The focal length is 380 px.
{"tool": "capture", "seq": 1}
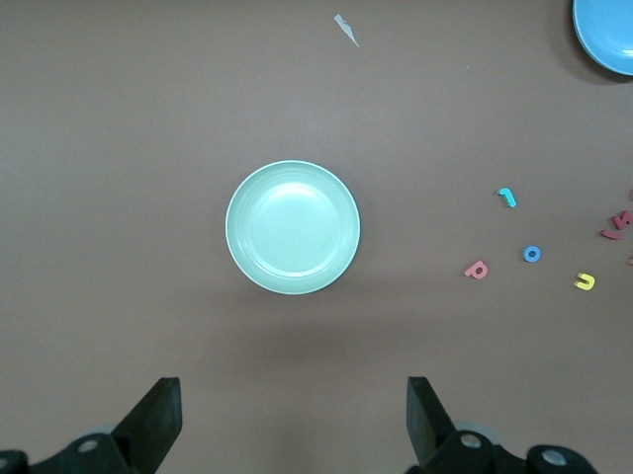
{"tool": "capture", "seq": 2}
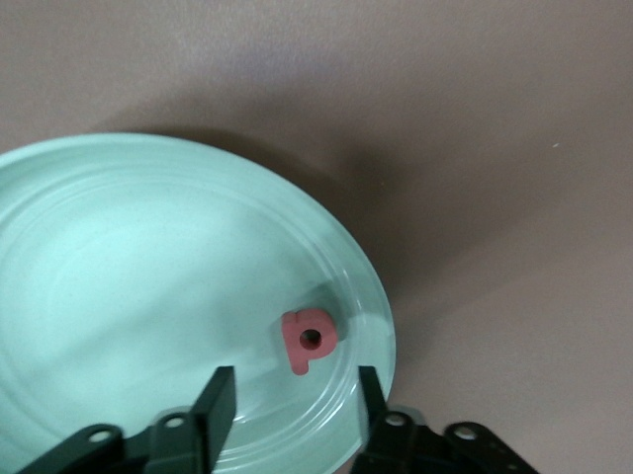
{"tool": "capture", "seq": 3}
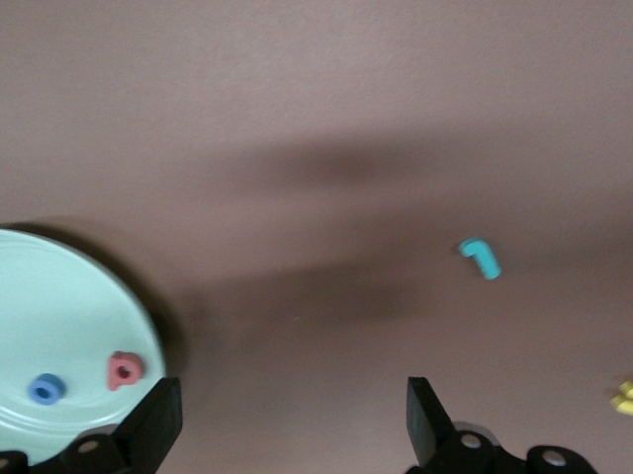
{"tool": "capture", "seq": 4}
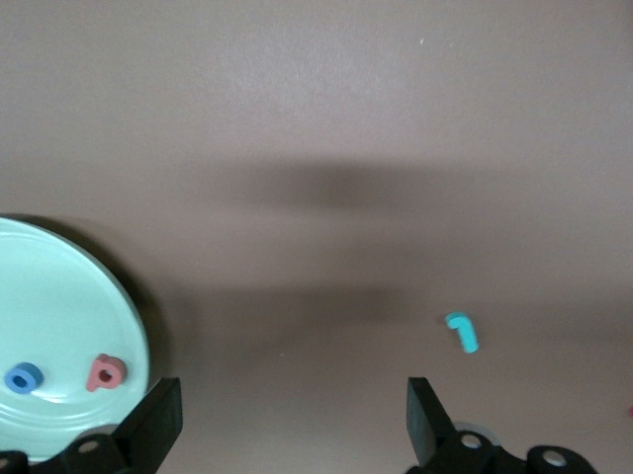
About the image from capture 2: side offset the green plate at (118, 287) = Left: 7.8 cm
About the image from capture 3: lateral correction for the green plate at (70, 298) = Left
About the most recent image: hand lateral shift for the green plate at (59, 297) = Left: 18.5 cm
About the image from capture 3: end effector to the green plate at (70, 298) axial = 11.3 cm
